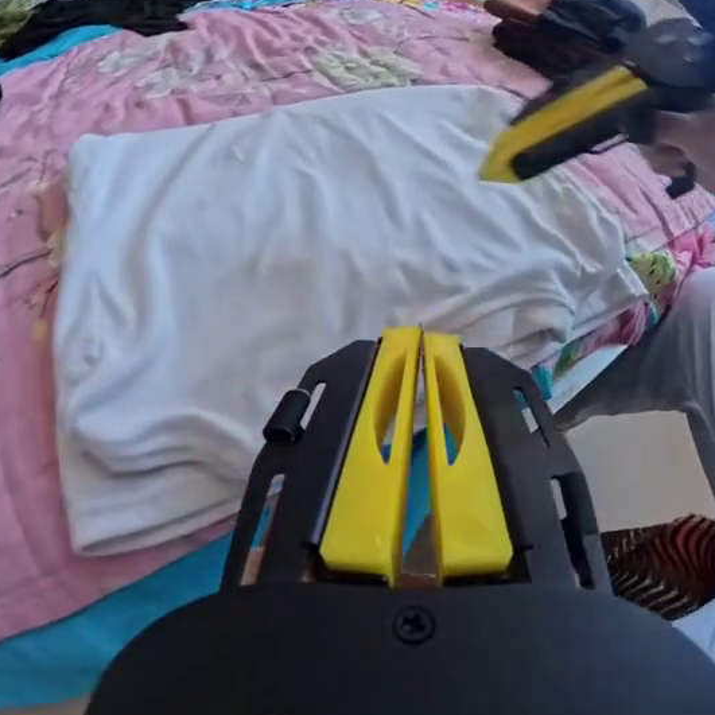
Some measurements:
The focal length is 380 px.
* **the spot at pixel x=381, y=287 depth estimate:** 29 cm
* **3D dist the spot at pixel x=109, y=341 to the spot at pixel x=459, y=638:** 27 cm
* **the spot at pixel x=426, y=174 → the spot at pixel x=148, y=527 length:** 38 cm
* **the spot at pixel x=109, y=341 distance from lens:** 24 cm
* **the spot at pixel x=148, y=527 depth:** 20 cm
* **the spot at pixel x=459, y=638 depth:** 5 cm
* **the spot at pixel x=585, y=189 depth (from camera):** 41 cm
